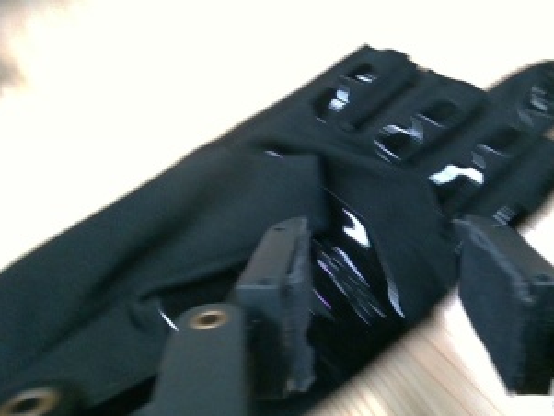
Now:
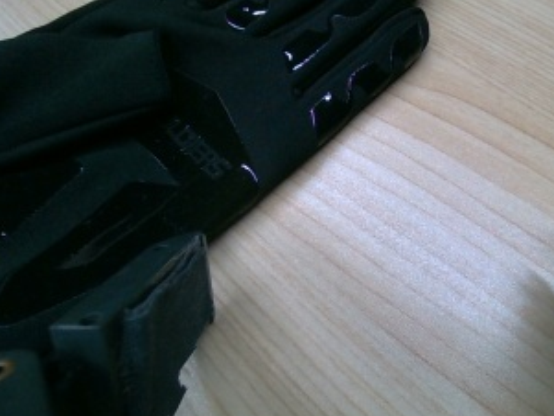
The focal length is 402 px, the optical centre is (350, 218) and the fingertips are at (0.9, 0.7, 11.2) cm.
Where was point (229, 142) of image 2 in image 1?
[378, 275]
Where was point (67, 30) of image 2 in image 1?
[237, 145]
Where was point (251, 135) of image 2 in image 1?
[399, 268]
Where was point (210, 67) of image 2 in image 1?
[363, 196]
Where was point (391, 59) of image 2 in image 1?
[535, 196]
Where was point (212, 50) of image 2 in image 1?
[365, 179]
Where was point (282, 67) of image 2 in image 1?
[429, 200]
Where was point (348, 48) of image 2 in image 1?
[494, 184]
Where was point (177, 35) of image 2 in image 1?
[334, 162]
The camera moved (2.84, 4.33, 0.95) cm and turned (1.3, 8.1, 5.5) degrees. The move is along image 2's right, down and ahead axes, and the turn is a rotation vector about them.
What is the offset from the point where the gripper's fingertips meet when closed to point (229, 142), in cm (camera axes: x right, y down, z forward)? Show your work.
In image 1: (378, 275)
Lens distortion: small
With the camera's turn undone = (378, 275) rotated by (-1.3, -8.1, -5.5) degrees = (327, 284)
Parallax in y = 284 - 142 = 142 px
Pixels from centre = 284 - 218 = 66 px
Depth = (focal length * move down - pixels from centre * move ahead) / parallax = (402 * 4.33 - 66 * 0.95) / 142 = (1740.66 - 62.7) / 142 = 1677.96 / 142 = 11.8 cm
Right of the camera = (x - centre x) * depth / focal length = (229 - 350) * 11.8 / 402 = -3.6 cm
Down from the camera = (y - centre y) * depth / focal length = (142 - 218) * 11.8 / 402 = -2.2 cm
From the fingertips = (right, down, depth) - fingertips = (-3.6, -2.2, 11.8) - (0.9, 0.7, 11.2) = (-4.5, -2.9, 0.6) cm
Is that point where the fingertips would close? no
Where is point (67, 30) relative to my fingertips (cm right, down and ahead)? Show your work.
In image 1: (237, 145)
Lens distortion: small
With the camera's turn undone = (237, 145) rotated by (-1.3, -8.1, -5.5) degrees = (167, 165)
Parallax in y = 165 - 30 = 135 px
Pixels from centre = 165 - 218 = -53 px
Depth = (focal length * move down - pixels from centre * move ahead) / parallax = (402 * 4.33 - (-53) * 0.95) / 135 = (1740.66 - (-50.35)) / 135 = 1791.01 / 135 = 13.3 cm
Right of the camera ~ -9.5 cm
Down from the camera ~ -6.3 cm
From the fingertips = (right, down, depth) - fingertips = (-9.5, -6.3, 13.3) - (0.9, 0.7, 11.2) = (-10.4, -7.0, 2.1) cm
Is that point where the fingertips would close? no
